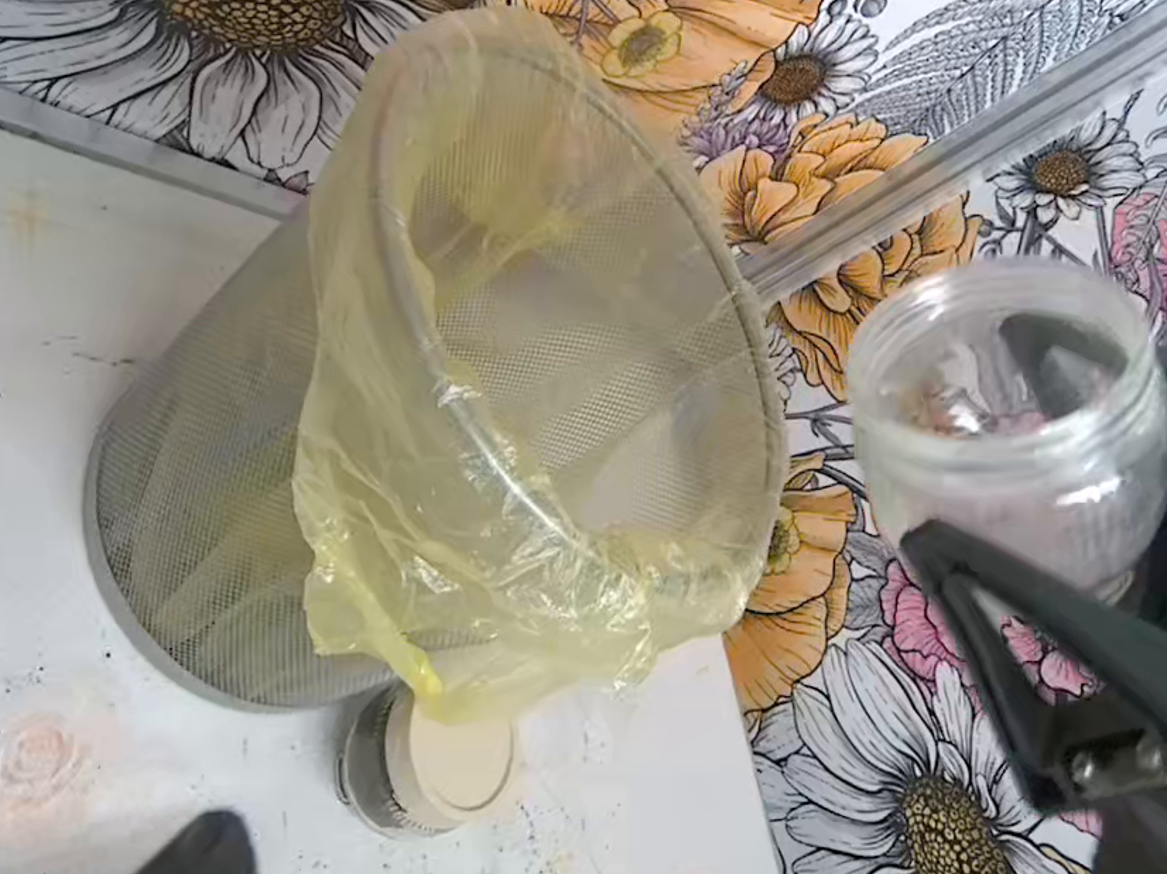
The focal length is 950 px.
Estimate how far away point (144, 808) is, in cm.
44.6
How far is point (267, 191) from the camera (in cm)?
67.1
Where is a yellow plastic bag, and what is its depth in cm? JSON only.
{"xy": [449, 500], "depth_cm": 32.0}
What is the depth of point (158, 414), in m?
0.446
